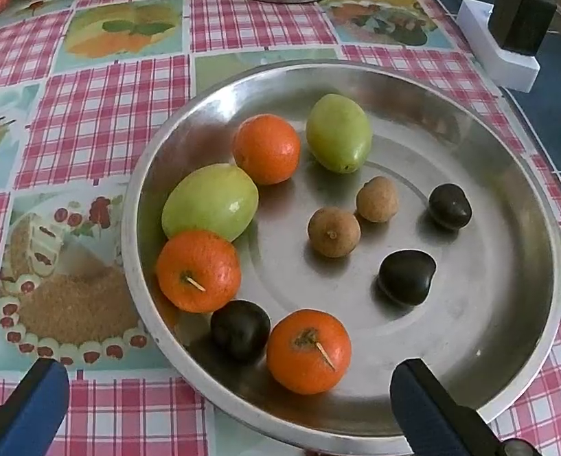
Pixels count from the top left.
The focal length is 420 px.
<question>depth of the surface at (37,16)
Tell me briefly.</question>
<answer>The surface at (37,16) sits 14 in from the camera.</answer>
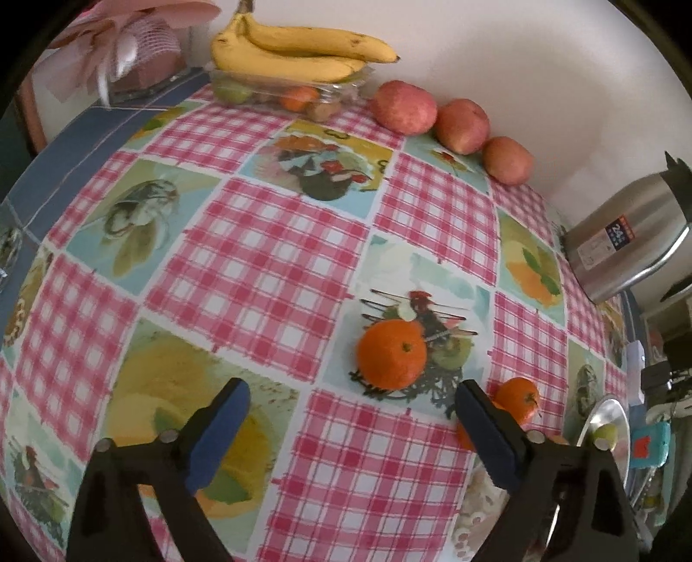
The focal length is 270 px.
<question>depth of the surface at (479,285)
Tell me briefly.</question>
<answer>The surface at (479,285) sits 8 in from the camera.</answer>
